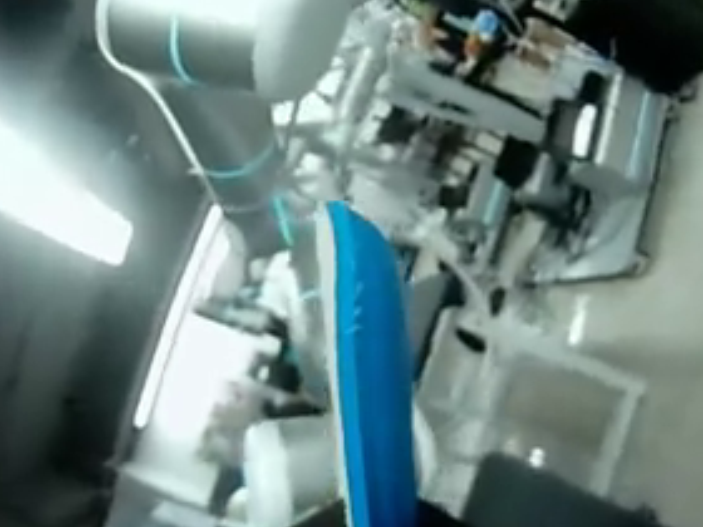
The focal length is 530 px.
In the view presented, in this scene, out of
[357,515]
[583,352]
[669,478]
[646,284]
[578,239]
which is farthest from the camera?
[578,239]

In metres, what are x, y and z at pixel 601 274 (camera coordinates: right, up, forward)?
(0.924, -0.028, 1.820)

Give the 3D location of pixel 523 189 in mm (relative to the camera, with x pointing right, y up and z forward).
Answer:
(769, 344, 2296)

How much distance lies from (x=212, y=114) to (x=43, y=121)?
9.729 ft

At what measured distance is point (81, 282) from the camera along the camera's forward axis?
4262 millimetres

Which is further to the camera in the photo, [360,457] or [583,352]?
[583,352]

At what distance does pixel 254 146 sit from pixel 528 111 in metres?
1.79

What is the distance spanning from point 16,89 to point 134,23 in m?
2.75

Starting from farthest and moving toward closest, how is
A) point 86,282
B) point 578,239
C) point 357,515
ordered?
point 86,282
point 578,239
point 357,515

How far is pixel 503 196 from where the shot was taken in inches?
124.79

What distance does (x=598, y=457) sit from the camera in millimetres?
1464

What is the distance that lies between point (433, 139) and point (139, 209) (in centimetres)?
266.9

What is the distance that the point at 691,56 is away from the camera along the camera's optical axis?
1.61m

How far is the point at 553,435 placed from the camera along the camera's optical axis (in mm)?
1760

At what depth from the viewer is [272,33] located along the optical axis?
12.54 inches

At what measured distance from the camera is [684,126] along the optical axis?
65.78 inches

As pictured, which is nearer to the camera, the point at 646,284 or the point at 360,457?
the point at 360,457

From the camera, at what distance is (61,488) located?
4.35 metres

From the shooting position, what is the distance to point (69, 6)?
2275mm

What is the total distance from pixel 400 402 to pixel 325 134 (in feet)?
5.64

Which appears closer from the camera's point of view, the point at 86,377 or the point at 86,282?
the point at 86,282

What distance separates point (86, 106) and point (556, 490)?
139.89 inches

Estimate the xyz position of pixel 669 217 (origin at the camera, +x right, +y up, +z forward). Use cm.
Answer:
(109.3, 18.5, 160.5)
